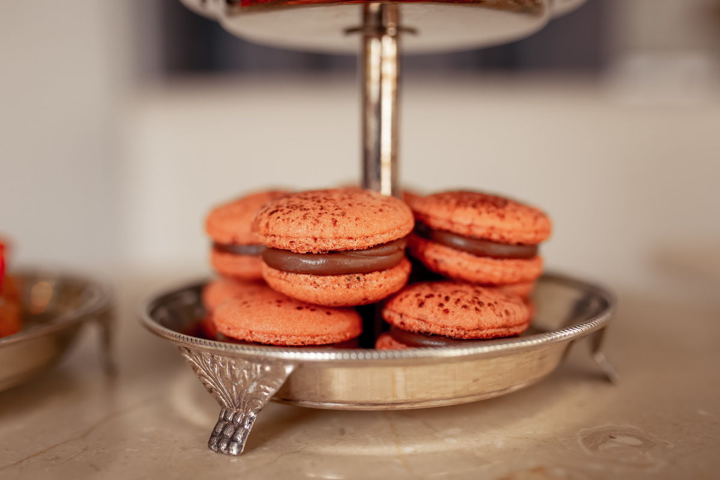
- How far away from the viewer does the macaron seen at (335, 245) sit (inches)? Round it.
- It's about 10in away.
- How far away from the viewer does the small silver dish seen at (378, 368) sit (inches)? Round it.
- It's about 9in away.
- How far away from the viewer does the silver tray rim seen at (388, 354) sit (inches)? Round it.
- It's about 8in away.
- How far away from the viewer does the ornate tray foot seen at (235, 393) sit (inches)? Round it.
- It's about 9in away.
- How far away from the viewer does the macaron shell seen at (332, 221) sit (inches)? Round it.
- It's about 10in away.
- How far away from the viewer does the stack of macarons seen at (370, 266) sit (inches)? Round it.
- It's about 10in away.
